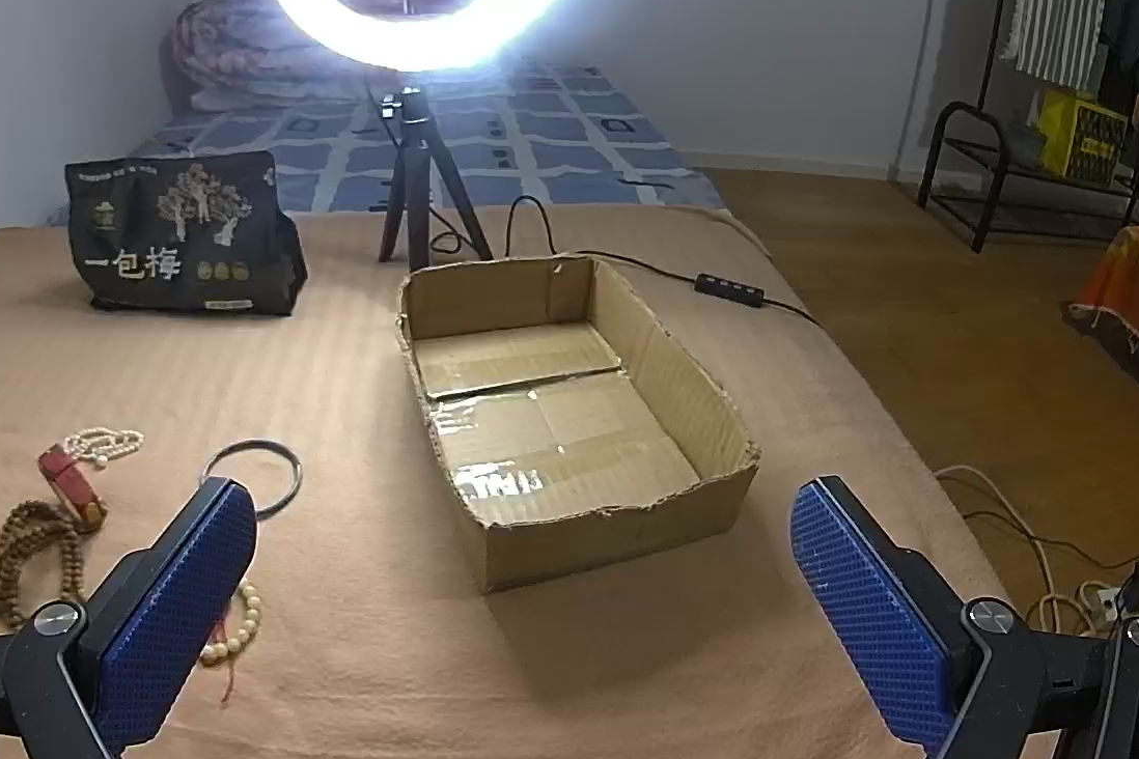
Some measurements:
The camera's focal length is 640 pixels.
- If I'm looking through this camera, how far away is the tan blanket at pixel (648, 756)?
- 24.3cm.
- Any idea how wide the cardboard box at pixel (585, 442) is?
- 18.6cm.
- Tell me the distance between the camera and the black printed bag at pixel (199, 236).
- 52.5cm.
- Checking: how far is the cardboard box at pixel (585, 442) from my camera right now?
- 42.7cm.
